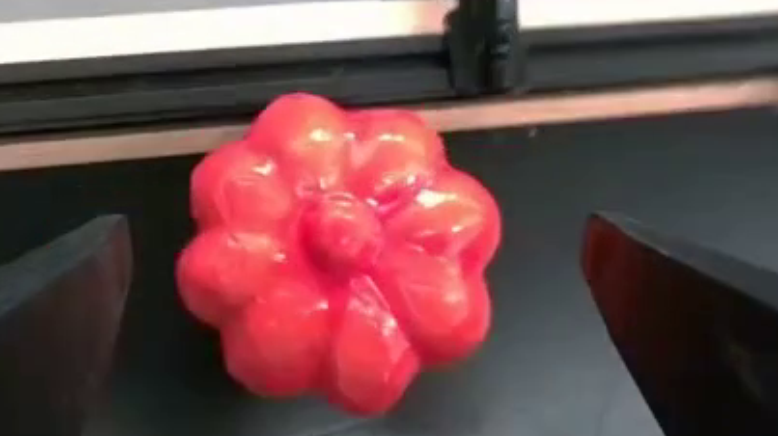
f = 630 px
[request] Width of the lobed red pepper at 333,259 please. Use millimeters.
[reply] Around 70 millimeters
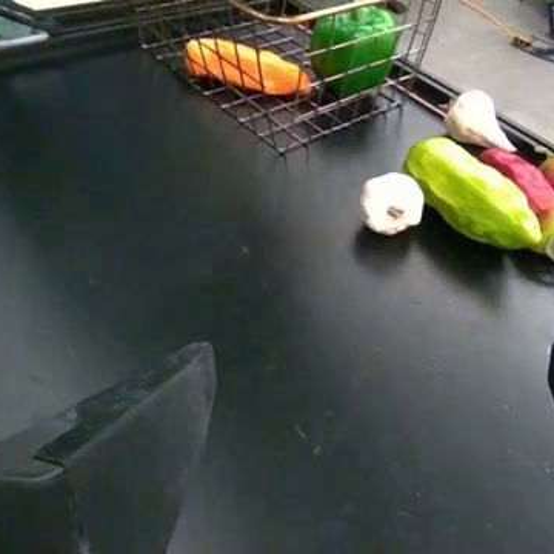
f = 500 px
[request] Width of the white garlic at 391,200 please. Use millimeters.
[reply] Around 43 millimeters
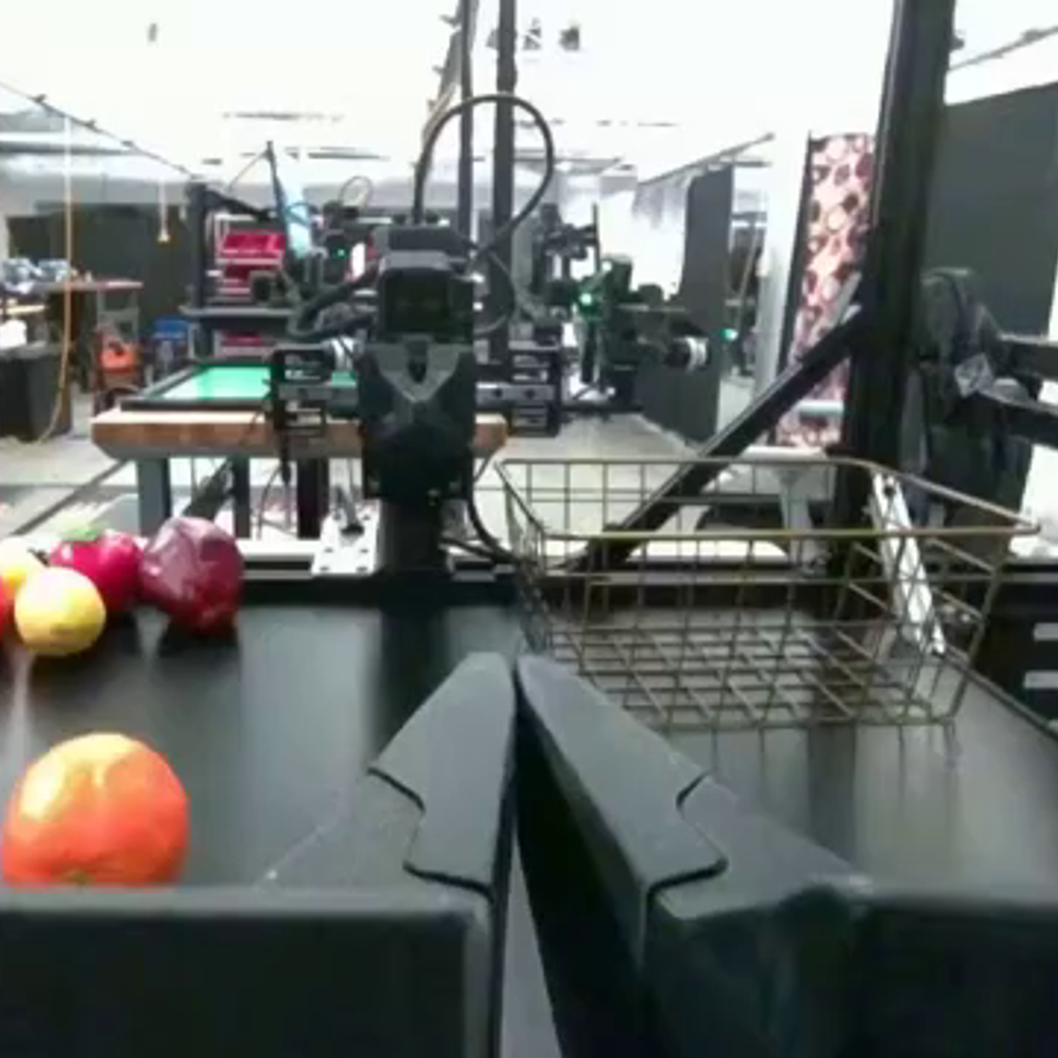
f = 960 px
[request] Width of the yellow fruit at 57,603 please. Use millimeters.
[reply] Around 56 millimeters
